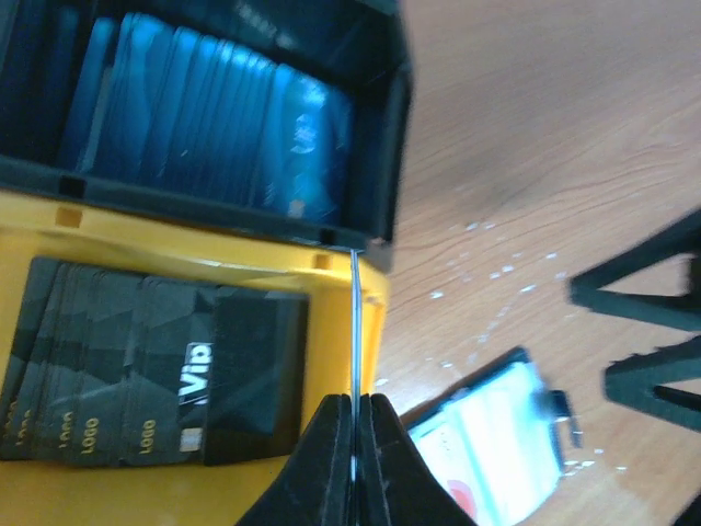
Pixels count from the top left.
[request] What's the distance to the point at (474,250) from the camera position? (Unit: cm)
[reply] The point at (474,250) sits about 30.1 cm away.
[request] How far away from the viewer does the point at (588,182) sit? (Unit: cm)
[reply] About 34.8 cm.
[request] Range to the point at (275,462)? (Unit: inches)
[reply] The camera is 8.9 in from the point at (275,462).
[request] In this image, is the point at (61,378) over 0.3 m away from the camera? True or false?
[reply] False.
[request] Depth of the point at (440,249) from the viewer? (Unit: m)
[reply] Approximately 0.289 m.
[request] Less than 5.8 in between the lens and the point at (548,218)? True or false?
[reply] False.
